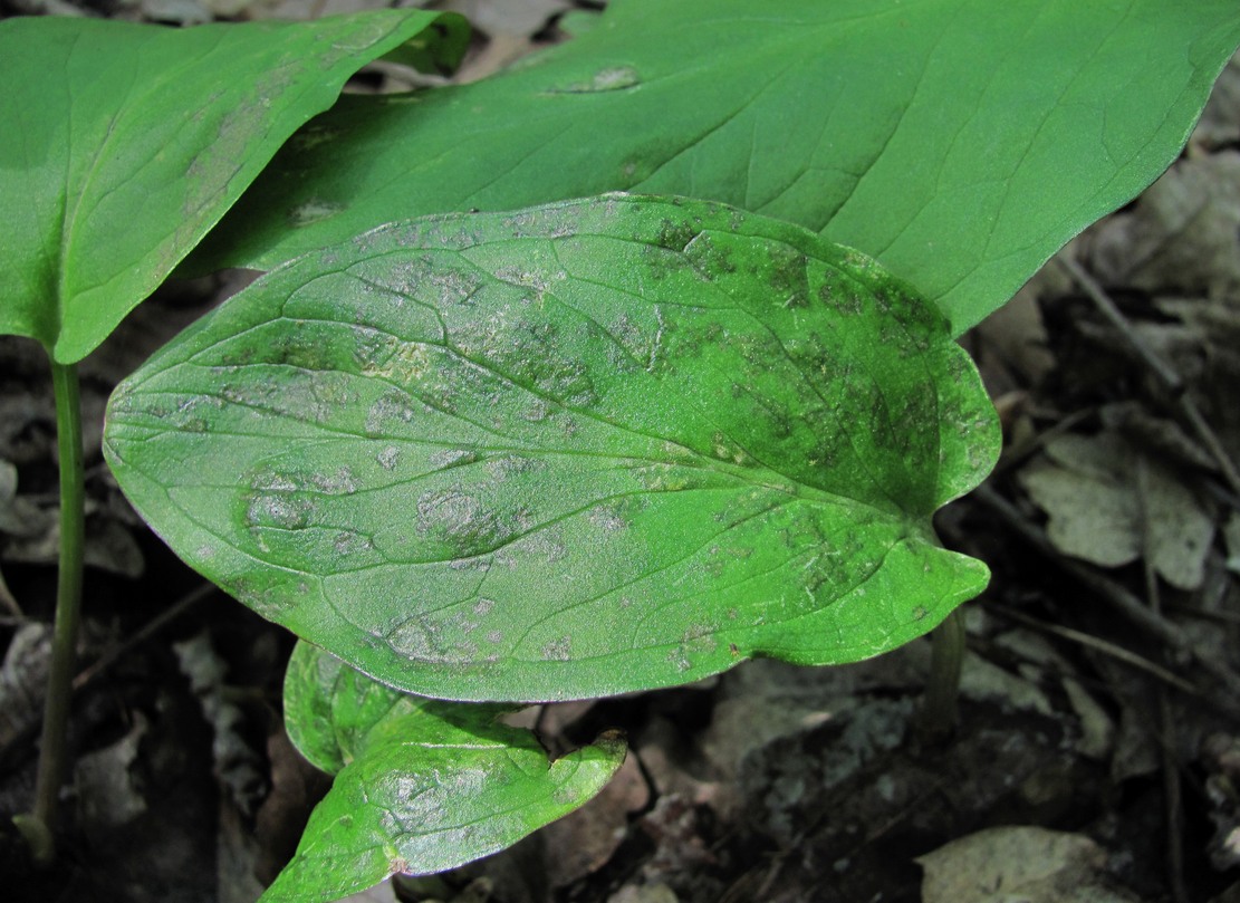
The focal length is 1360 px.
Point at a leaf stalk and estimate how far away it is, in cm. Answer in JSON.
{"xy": [66, 615], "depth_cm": 15.8}
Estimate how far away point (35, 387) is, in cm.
19.3
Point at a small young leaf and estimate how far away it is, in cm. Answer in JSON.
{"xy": [565, 450], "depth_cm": 13.0}
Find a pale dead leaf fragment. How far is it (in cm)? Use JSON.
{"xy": [1118, 508], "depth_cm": 18.8}
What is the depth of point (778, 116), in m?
0.151
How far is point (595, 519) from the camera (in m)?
0.128
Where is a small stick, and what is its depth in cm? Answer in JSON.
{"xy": [1098, 647], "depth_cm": 17.5}
